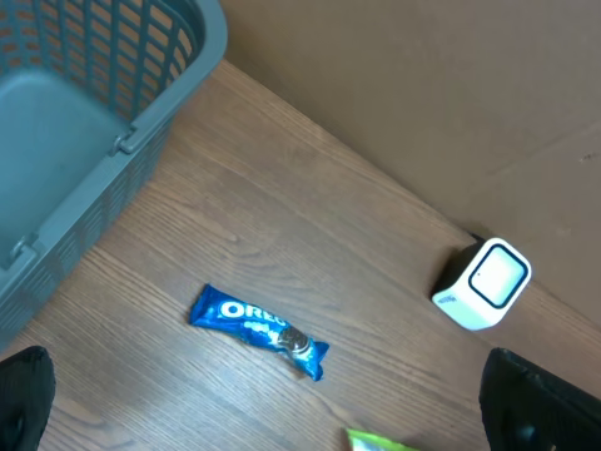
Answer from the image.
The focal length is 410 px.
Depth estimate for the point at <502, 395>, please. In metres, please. roughly 0.083 m
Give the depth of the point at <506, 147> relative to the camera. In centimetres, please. roughly 58.3 cm
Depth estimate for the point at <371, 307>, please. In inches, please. roughly 24.8 in
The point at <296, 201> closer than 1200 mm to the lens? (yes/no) yes
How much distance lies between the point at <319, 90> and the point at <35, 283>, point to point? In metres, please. roughly 0.497 m
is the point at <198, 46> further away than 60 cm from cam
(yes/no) no
